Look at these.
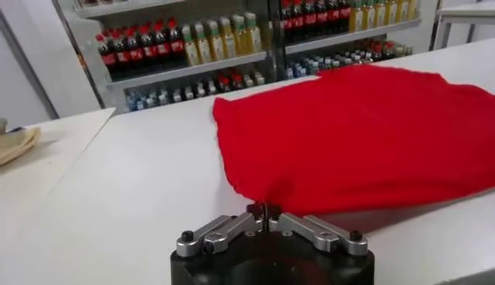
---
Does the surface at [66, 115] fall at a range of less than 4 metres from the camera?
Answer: yes
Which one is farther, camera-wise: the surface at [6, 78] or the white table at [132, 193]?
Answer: the surface at [6, 78]
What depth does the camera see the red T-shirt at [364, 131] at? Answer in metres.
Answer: approximately 0.42 metres
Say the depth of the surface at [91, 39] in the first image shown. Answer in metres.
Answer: approximately 1.27 metres
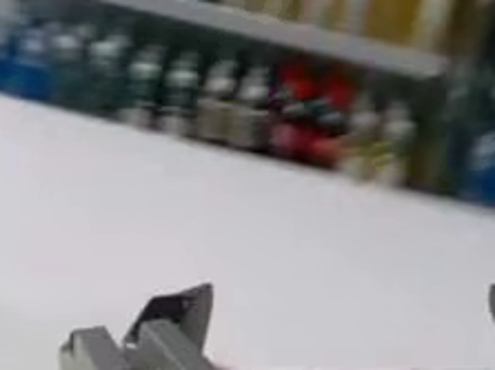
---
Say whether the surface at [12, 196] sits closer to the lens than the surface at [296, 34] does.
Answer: yes
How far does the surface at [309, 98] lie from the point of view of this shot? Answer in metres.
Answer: approximately 1.45 metres
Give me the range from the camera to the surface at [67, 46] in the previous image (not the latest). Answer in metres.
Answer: approximately 1.83 metres
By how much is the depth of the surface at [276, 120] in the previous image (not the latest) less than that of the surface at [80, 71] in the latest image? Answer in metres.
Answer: 0.91 metres
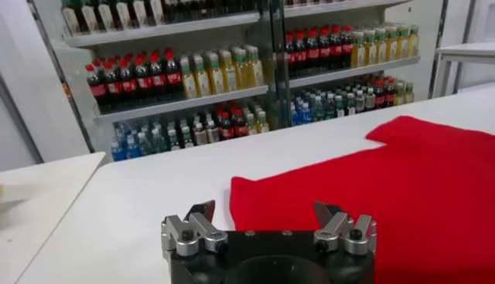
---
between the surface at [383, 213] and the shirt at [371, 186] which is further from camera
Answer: the shirt at [371, 186]
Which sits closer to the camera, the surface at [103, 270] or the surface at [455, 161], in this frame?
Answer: the surface at [103, 270]
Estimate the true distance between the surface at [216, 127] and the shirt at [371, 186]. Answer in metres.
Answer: approximately 1.10 metres
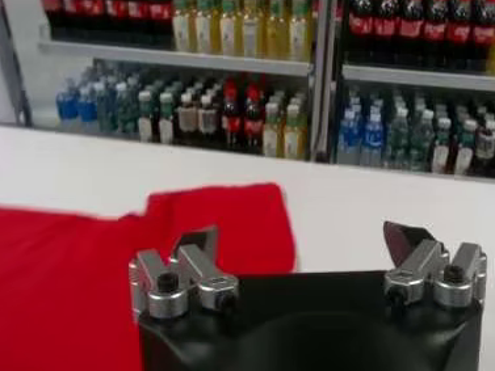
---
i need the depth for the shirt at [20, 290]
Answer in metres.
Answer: approximately 0.39 metres
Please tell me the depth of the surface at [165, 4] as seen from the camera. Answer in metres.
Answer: approximately 1.37 metres
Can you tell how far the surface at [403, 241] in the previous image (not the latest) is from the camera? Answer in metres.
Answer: approximately 0.29 metres
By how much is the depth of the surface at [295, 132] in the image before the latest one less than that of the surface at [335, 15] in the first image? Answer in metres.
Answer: 0.85 metres
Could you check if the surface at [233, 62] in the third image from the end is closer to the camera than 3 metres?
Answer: yes
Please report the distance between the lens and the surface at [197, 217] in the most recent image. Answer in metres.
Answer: approximately 0.47 metres
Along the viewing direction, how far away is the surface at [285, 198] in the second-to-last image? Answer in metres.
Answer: approximately 0.39 metres
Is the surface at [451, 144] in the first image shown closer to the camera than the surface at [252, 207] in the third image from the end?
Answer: yes
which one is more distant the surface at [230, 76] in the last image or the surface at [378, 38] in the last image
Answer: the surface at [230, 76] in the last image
